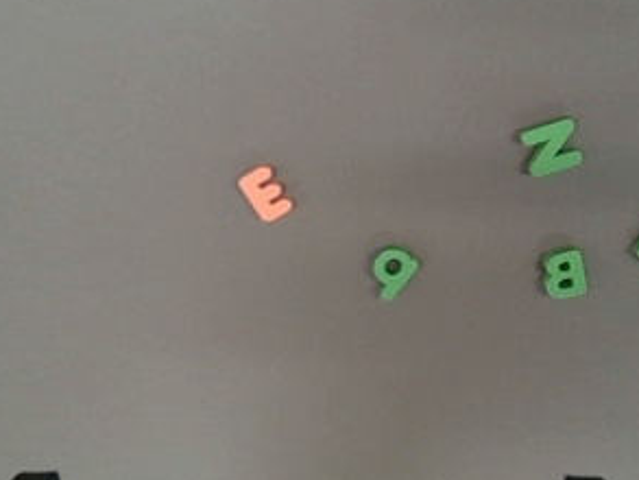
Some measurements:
If you measured straight from the point at column 511, row 413 to the point at column 439, row 105 with a ruler, what would you get (centimetres)? Roughly 22 centimetres.
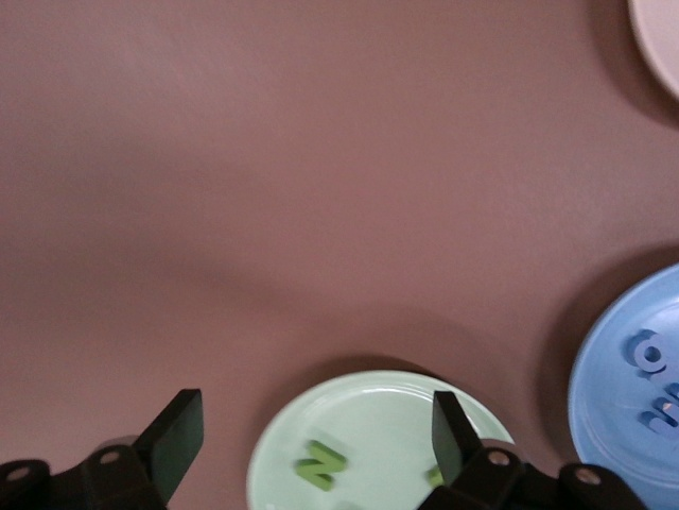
If you measured straight from the point at column 500, row 269 to the point at column 473, row 300 with a ruler, what would you get (centimetres)? Roughly 3 centimetres.
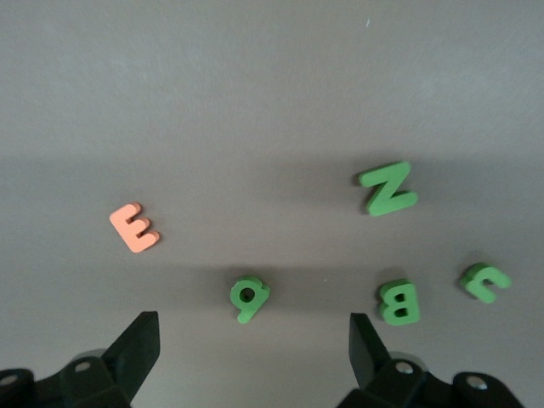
If you measured straight from the point at column 127, row 133 to the point at column 372, row 217 with a ruler, what would you get (centimetres)? Roughly 17 centimetres.
